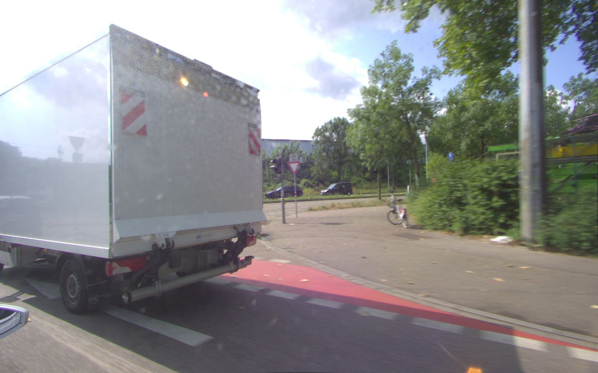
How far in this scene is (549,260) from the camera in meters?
5.64

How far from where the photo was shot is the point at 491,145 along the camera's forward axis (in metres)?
21.1

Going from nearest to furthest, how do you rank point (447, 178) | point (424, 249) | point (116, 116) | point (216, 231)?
point (116, 116)
point (216, 231)
point (424, 249)
point (447, 178)

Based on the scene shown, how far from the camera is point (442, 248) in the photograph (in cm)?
703

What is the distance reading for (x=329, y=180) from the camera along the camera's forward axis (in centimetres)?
5831

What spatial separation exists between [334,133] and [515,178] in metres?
43.0

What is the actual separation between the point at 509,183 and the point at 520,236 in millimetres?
1117

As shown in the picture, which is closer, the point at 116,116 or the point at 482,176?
the point at 116,116

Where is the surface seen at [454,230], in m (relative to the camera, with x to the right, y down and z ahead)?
(4.33, 1.03, 8.50)

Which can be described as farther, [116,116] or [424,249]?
[424,249]

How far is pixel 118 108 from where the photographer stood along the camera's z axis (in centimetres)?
351

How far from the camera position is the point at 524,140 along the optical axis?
6671mm

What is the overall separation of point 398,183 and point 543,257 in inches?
2312

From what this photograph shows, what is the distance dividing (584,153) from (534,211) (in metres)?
7.63

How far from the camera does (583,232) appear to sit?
5.89 metres

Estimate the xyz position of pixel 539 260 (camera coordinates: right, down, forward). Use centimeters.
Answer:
(448, 123, 570)

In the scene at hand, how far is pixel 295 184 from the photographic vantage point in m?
54.5

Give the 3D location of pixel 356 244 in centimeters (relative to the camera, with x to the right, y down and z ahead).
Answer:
(153, 134, 816)

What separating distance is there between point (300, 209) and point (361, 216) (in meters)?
8.74

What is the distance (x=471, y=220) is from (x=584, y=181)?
25.2 feet

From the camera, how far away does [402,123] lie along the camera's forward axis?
51.9 ft

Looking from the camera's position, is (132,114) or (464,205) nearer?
(132,114)

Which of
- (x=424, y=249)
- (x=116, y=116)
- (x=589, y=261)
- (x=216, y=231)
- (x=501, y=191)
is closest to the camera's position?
(x=116, y=116)
